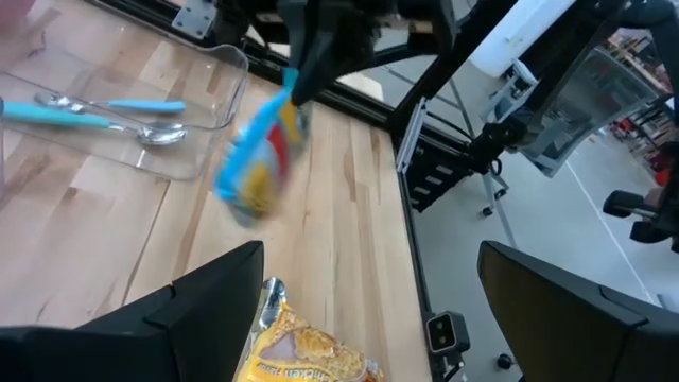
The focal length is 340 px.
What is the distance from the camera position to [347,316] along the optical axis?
1.399 feet

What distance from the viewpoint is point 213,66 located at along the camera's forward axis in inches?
22.43

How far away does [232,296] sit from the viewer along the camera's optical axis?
0.274ft

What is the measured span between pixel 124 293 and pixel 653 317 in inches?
14.73

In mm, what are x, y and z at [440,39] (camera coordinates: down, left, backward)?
(-111, -71, -246)

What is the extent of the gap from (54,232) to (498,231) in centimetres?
249.0

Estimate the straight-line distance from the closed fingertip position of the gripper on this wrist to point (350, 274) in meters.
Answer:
0.37

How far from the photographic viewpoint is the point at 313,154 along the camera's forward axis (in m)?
0.57

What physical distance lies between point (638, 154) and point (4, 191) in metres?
6.13

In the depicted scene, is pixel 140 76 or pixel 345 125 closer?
pixel 140 76

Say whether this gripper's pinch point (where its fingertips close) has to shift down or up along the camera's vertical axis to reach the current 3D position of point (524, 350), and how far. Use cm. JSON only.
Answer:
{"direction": "down", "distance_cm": 2.0}

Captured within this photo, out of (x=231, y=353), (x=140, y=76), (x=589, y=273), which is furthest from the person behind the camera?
(x=589, y=273)

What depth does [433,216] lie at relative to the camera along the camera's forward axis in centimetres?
212.6

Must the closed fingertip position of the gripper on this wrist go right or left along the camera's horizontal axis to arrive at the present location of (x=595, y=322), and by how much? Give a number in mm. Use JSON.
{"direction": "right", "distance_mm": 37}

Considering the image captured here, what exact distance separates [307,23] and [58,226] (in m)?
0.30

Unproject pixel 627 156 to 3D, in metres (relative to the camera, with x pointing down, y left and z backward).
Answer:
(-0.504, -3.803, -4.536)

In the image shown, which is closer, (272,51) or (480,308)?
(272,51)

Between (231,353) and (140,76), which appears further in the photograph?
(140,76)

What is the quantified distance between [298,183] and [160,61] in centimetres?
27.9

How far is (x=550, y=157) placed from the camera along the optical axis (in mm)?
2215

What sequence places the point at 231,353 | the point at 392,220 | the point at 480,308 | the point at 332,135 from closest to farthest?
the point at 231,353
the point at 392,220
the point at 332,135
the point at 480,308

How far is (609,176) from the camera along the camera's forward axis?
396.3 centimetres

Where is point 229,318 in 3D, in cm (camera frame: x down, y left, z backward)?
(3.0, 2.7, -8.2)

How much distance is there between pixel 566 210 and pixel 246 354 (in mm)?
3565

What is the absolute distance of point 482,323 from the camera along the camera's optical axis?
5.936ft

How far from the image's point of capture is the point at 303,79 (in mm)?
259

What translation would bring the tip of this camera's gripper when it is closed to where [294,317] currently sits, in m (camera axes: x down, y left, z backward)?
(0.106, 0.059, -0.239)
